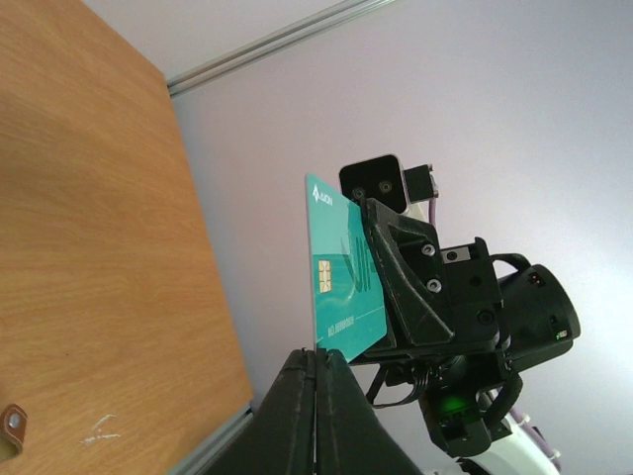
### Taking 30 cm as the threshold, is the spot at x=616, y=80 beyond it from the camera?
a: No
b: Yes
b

### How far is the spot at x=376, y=247 to the spot at x=452, y=389?
a: 19 cm
b: 60 cm
c: 34 cm
d: 106 cm
a

### From this vantage point, how far off is the spot at x=596, y=371?
a: 136 cm
b: 283 cm
c: 587 cm
d: 66 cm
d

### Is distance camera to the spot at x=351, y=213 smaller than 7.2 cm?
a: No
b: Yes
a

### Which has the lower depth value, the spot at x=601, y=387 or the spot at x=452, y=389?
a: the spot at x=601, y=387
b: the spot at x=452, y=389
b

### Let me know the depth of the spot at x=376, y=247.
a: 8 cm
b: 16 cm
c: 30 cm
d: 4 cm
b

### please estimate depth for the spot at x=300, y=289
a: 188 cm
b: 120 cm
c: 77 cm
c

